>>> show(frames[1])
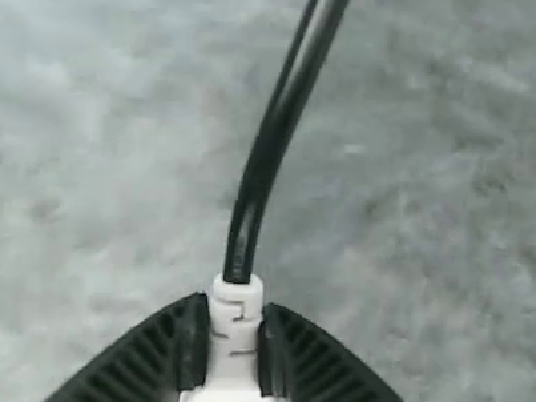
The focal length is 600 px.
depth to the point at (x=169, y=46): 147 mm
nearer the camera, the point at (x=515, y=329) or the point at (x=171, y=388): The point at (x=171, y=388)
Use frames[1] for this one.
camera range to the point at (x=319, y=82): 146 mm
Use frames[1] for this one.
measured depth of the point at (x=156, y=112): 150 mm
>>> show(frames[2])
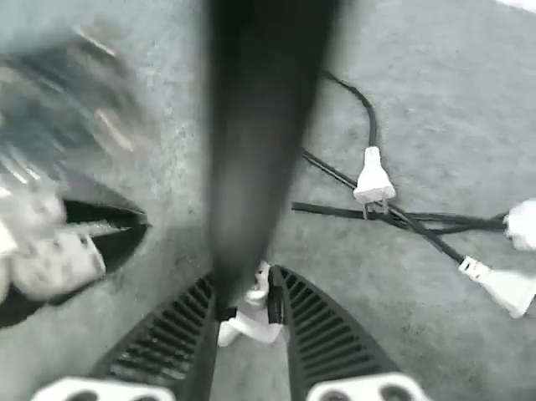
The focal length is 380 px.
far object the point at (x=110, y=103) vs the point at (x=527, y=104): The point at (x=110, y=103)
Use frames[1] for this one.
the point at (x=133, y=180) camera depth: 153 mm
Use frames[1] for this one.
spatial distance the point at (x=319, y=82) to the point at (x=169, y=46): 37 mm
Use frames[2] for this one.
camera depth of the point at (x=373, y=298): 225 mm
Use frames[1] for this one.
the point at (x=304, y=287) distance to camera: 156 mm
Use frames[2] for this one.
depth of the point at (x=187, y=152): 302 mm
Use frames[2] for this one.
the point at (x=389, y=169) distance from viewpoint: 263 mm
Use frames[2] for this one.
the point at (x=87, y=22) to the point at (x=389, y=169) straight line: 347 mm
